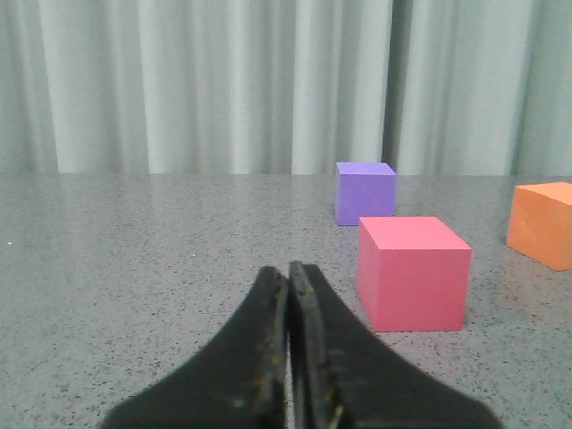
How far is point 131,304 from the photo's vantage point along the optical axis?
32.7 centimetres

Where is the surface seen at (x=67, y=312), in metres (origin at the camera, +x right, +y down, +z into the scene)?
(-0.157, 0.084, 0.316)

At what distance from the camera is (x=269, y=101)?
2.310ft

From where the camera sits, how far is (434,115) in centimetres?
71.2

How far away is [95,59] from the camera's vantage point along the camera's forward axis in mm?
674

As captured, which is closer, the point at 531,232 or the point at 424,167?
the point at 531,232

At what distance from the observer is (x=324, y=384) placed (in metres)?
0.070

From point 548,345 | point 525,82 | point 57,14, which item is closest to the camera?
point 548,345

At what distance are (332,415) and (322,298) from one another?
35 millimetres

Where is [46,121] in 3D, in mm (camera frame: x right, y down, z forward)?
(-376, -114, 694)

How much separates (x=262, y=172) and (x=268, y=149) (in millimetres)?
40

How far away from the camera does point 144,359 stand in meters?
0.267

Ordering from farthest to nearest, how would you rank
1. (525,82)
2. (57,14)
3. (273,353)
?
(525,82) → (57,14) → (273,353)

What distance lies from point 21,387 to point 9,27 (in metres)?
0.614

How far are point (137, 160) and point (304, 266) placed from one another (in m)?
0.662

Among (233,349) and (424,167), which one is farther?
(424,167)

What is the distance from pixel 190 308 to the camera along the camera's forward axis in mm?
321

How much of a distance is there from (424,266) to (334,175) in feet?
1.409

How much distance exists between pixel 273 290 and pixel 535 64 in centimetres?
75.5

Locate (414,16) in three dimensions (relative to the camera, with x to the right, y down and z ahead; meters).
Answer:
(0.190, -0.266, 0.659)

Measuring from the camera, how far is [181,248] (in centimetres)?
42.4

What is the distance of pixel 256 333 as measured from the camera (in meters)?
0.083

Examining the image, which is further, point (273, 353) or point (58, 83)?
point (58, 83)
